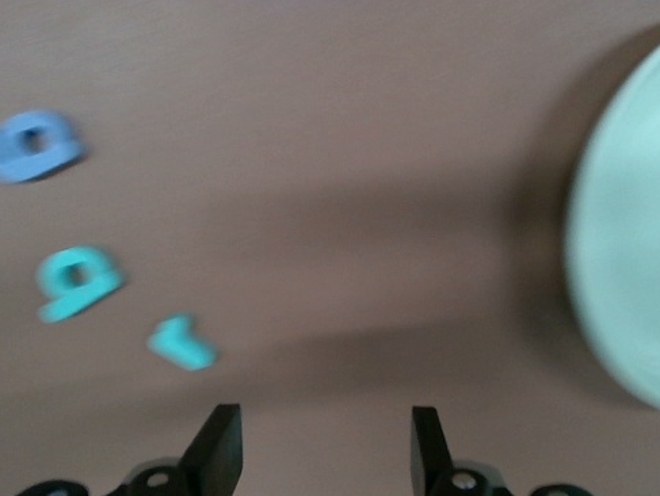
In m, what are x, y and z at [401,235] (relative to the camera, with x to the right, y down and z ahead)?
(0.033, -0.006, 0.239)

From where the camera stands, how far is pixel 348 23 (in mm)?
218

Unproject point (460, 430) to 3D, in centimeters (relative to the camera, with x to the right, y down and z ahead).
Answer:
(6.6, 9.2, 26.2)

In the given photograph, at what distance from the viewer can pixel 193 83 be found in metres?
0.220

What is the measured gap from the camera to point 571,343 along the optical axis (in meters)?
0.255

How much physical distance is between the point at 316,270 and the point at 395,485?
12.1 cm

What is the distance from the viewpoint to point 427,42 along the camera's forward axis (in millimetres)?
222

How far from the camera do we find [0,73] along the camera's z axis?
214mm

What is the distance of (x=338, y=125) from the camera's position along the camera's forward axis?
0.227m

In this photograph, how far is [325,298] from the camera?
243 mm

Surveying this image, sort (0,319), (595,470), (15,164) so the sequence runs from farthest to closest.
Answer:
(595,470) → (0,319) → (15,164)

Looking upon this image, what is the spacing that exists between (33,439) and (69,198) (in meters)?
0.114

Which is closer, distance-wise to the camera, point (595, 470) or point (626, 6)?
point (626, 6)

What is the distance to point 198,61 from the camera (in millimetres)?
218

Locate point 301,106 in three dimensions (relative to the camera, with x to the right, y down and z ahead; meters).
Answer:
(-0.012, -0.060, 0.224)

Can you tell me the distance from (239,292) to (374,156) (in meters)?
0.086

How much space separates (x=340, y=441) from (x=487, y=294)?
102 millimetres

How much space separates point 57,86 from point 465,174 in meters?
0.175

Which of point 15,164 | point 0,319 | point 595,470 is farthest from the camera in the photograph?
point 595,470

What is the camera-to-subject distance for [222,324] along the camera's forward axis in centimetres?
24.3

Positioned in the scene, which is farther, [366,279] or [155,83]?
[366,279]

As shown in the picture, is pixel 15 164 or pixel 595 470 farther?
pixel 595 470

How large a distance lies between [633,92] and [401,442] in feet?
0.630
